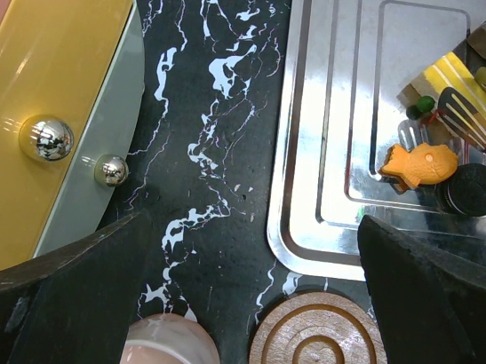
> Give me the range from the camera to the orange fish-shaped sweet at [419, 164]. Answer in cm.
Approx. 29.2 cm.
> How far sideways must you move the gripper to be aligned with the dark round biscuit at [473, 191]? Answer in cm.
18.2 cm right.
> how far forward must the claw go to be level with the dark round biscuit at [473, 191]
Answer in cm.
Approx. 9.9 cm.
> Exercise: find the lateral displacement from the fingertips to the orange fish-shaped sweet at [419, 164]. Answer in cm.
13.8 cm right.
